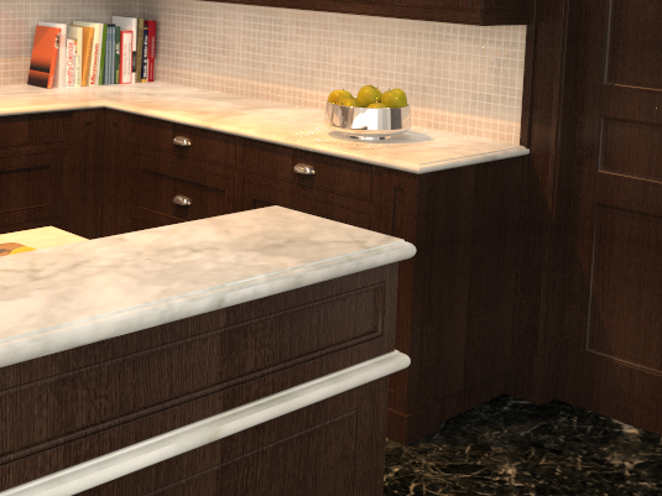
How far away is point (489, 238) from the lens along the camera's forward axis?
381cm

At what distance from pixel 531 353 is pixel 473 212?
24.3 inches

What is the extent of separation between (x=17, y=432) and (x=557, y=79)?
2.76 meters

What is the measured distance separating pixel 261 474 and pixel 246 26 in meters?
3.37

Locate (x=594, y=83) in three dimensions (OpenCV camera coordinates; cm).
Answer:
(91, -56, 372)

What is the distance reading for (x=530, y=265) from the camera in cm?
394

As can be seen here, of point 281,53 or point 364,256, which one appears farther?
point 281,53

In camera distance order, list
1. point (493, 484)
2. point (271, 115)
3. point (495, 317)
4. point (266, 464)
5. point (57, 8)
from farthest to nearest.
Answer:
point (57, 8) → point (271, 115) → point (495, 317) → point (493, 484) → point (266, 464)

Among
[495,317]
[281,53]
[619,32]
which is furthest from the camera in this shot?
[281,53]

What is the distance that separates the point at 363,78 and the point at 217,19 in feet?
3.02

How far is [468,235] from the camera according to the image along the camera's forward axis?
3715 millimetres

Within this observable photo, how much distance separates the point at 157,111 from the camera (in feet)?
14.1

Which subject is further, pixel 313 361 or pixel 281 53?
pixel 281 53

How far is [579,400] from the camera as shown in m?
4.00

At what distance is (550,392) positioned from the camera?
4.04 metres

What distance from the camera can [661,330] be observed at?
3747mm

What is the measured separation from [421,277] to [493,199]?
0.44 m

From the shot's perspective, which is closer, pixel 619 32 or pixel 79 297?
pixel 79 297

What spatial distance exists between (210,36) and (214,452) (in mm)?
3606

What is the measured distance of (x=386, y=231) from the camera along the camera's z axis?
357 cm

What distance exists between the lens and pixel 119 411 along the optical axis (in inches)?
56.8

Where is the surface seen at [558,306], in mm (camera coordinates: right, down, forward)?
(810, 201, 3972)

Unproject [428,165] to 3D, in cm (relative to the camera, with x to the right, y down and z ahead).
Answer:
(31, -26, 346)
